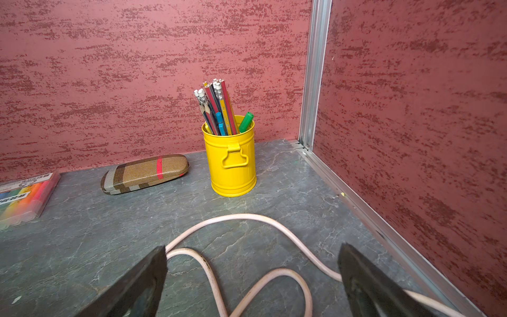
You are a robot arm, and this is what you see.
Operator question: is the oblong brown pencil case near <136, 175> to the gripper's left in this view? yes
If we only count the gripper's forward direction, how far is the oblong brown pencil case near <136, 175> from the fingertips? 227mm forward.
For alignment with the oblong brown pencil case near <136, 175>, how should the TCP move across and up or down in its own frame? 223mm left, 98mm down.
